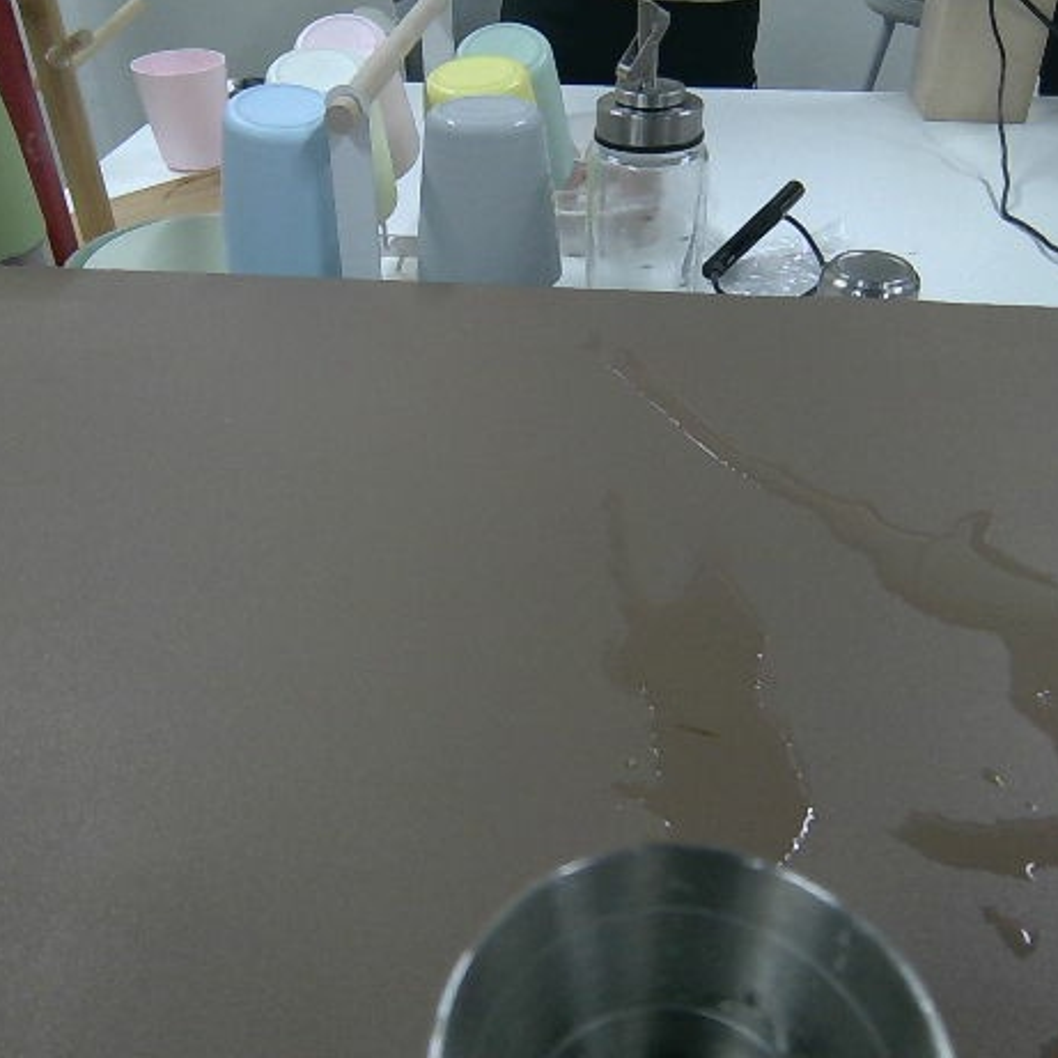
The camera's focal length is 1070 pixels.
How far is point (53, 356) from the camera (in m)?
0.43
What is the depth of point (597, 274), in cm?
53.4
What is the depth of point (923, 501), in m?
0.35
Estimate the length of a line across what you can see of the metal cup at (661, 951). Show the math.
Actual size ~ 4.2 cm
Edge pixels: (469, 951), (893, 951)
Size in the image = 893 - 469 = 424 px
